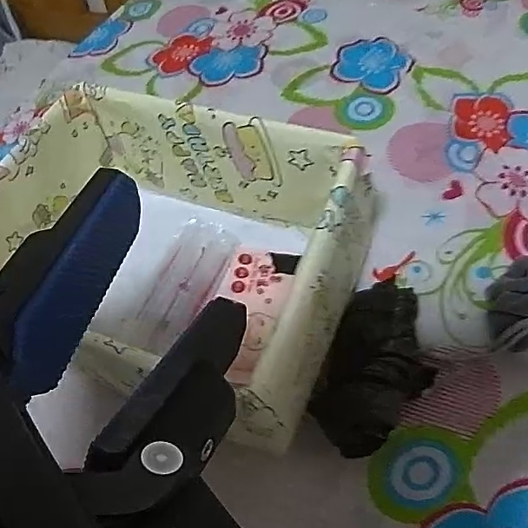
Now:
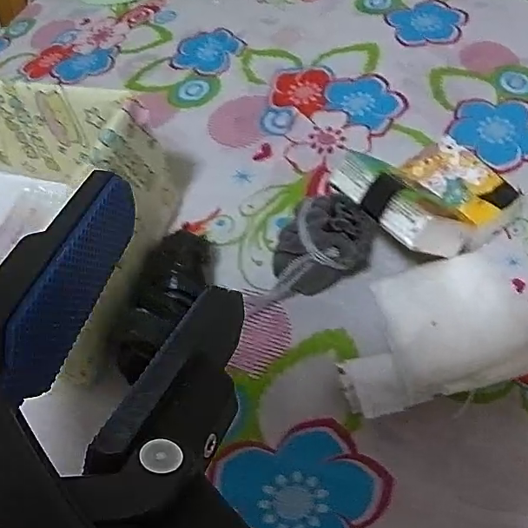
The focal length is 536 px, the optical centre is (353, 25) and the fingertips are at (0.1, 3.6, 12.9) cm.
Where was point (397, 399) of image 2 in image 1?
out of view
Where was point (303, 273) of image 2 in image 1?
[523, 335]
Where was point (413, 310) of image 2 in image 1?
out of view
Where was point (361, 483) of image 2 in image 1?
out of view
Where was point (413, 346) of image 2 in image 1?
out of view
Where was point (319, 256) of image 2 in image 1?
out of view
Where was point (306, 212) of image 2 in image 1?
out of view
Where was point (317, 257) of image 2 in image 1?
out of view
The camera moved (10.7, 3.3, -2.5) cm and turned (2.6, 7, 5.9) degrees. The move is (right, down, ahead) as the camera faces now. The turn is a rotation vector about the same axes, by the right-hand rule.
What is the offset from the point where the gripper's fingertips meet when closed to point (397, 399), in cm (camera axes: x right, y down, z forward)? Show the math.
Match in image 1: out of view, so can't triangulate
Estimated depth ~ 20.9 cm
Right of the camera ~ 2.1 cm
Down from the camera ~ 17.8 cm
From the fingertips = (right, down, depth) - fingertips = (2.1, 17.8, 20.9) - (0.1, 3.6, 12.9) = (2.0, 14.2, 8.0) cm
Would closing now pinch that exact spot? no
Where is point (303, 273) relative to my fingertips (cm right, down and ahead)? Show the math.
Match in image 1: (523, 335)
Lens distortion: too large to triangulate
Estimated depth ~ 27.1 cm
Right of the camera ~ -2.8 cm
Down from the camera ~ 13.7 cm
From the fingertips = (right, down, depth) - fingertips = (-2.8, 13.7, 27.1) - (0.1, 3.6, 12.9) = (-2.9, 10.1, 14.2) cm
Would closing now pinch that exact spot? no
